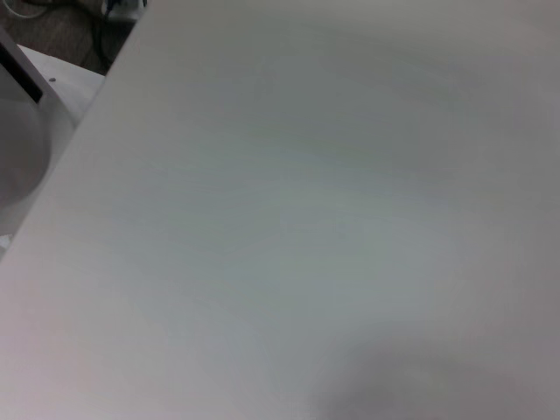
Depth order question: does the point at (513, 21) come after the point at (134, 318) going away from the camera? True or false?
true
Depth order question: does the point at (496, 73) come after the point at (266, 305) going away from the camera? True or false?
true
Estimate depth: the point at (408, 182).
22 cm
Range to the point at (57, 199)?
22 cm
